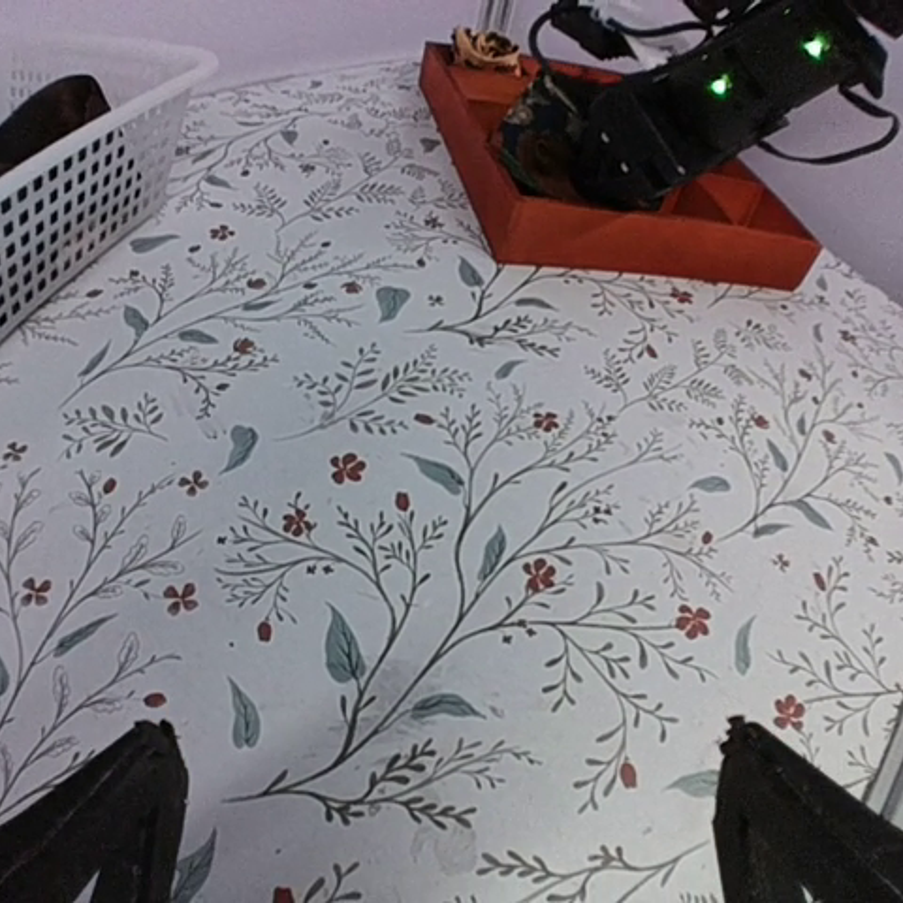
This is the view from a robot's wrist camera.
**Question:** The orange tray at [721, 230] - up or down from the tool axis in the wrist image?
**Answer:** Up.

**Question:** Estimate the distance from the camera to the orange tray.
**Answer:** 406 mm.

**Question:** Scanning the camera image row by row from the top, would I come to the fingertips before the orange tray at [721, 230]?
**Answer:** No.

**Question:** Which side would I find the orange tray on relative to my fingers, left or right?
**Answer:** Right.

